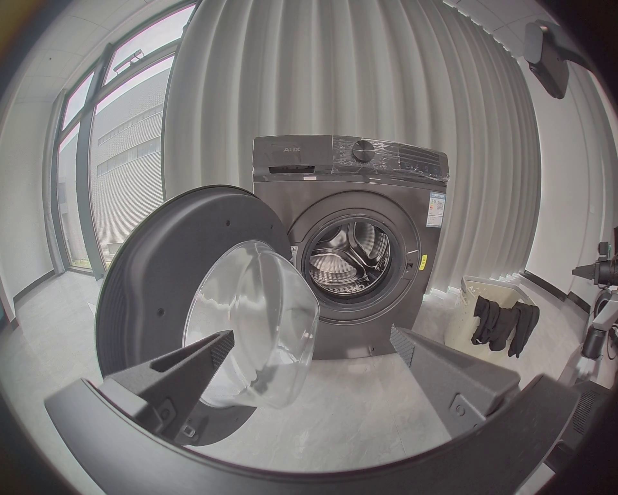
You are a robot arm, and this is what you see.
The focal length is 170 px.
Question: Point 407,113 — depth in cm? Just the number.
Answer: 71.0

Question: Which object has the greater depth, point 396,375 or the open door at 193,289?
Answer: point 396,375

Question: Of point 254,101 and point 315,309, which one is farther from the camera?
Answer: point 254,101

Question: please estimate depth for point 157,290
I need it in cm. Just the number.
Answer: 11.0

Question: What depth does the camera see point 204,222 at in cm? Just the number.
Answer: 16.3

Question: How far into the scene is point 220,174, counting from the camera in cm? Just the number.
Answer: 75.2

